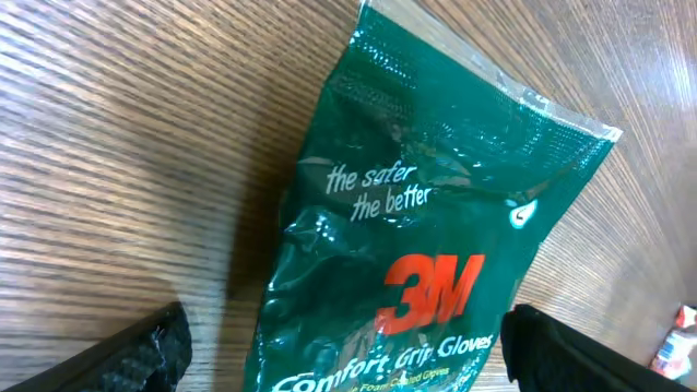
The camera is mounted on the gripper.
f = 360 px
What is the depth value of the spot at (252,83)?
8.4 cm.
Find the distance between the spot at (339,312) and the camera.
10.4 cm.
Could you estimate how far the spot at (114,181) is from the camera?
7.6 cm.
